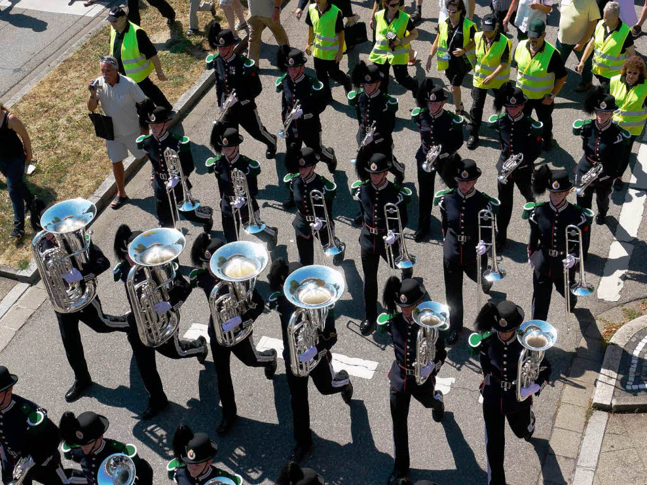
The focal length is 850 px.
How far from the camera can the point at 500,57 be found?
1153cm

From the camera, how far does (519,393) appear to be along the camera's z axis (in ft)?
24.0

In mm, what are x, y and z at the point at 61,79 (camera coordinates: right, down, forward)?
(-4492, -2802, 14562)

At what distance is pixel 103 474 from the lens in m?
6.75

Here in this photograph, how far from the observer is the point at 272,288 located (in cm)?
796

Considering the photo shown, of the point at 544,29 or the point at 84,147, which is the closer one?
the point at 544,29

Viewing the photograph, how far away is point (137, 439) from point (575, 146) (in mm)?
7181

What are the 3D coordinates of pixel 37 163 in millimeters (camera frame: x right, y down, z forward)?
(-4281, -1178, 12711)

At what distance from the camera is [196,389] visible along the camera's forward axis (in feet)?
29.6

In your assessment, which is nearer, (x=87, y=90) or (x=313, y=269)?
(x=313, y=269)

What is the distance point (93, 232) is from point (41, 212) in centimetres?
267

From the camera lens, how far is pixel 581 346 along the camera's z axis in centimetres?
902

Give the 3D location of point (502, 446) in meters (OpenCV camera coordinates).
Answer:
(1.59, 1.81, 7.55)

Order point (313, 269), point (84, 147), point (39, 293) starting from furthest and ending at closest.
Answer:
point (84, 147) > point (39, 293) > point (313, 269)

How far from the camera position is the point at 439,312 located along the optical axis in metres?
7.45

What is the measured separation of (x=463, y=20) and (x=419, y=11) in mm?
3219

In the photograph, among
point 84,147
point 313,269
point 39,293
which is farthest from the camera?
point 84,147

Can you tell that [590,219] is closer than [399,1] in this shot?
Yes

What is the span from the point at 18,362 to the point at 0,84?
7.08 metres

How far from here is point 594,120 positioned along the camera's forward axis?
32.5 ft

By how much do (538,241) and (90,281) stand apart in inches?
183

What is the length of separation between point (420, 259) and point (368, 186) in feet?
5.36

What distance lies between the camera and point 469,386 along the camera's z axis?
28.6ft
